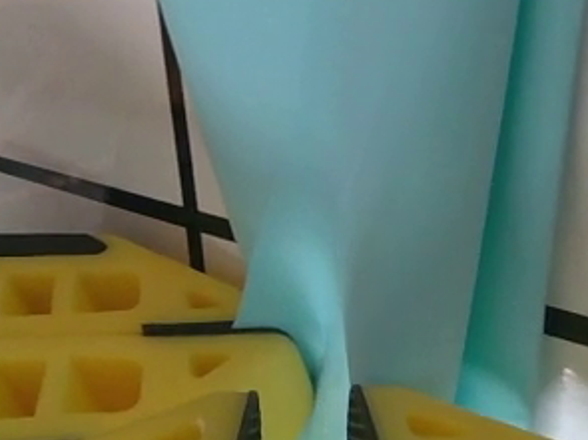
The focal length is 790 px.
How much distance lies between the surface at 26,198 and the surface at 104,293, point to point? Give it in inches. 2.2 in
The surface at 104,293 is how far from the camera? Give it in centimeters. 13.0 cm
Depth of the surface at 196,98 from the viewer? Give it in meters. 0.123 m
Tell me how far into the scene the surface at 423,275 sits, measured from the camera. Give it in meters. 0.098 m
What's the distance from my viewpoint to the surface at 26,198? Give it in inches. 6.9 in
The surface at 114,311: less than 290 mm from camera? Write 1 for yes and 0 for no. 1
